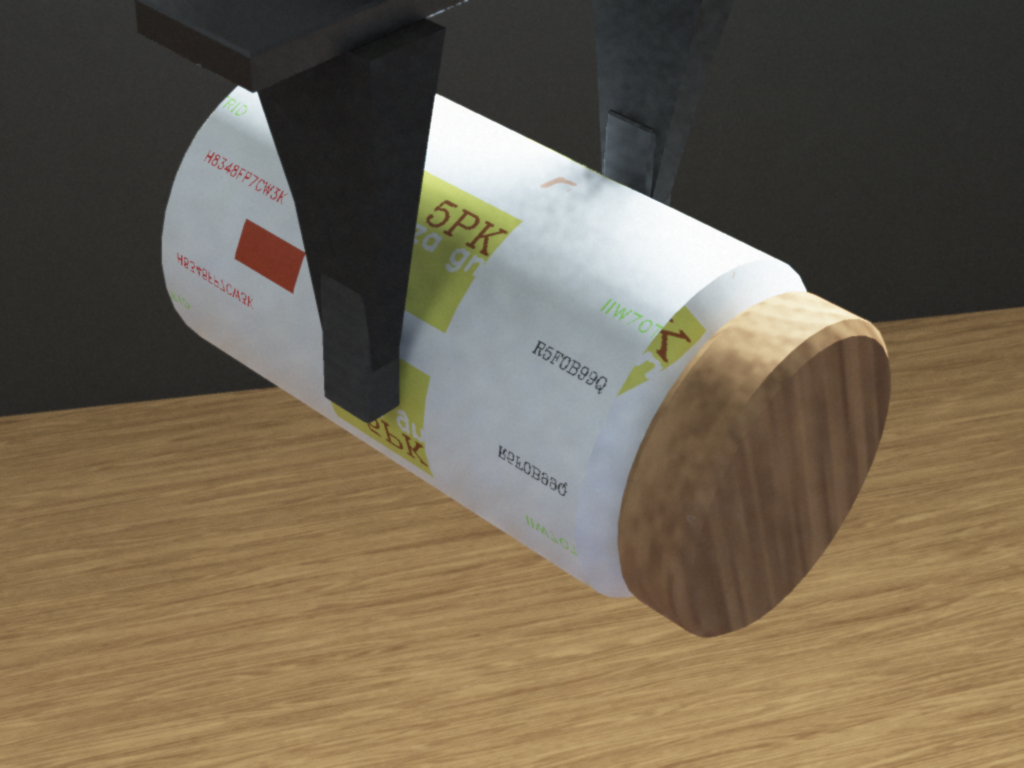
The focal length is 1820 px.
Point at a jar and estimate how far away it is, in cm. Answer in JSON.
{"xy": [564, 362], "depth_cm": 28.6}
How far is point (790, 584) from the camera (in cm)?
31.4
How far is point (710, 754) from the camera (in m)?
1.988
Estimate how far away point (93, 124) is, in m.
2.601
